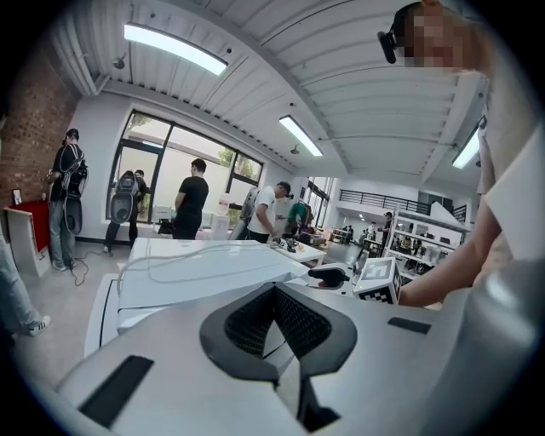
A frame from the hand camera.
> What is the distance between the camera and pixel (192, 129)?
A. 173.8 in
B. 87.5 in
B
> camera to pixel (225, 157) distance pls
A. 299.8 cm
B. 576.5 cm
A
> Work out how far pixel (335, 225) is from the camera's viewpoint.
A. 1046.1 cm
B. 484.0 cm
B
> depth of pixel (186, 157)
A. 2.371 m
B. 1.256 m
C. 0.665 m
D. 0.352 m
A
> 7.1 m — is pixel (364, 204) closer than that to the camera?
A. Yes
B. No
A
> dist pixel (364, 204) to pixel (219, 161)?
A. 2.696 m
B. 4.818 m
B
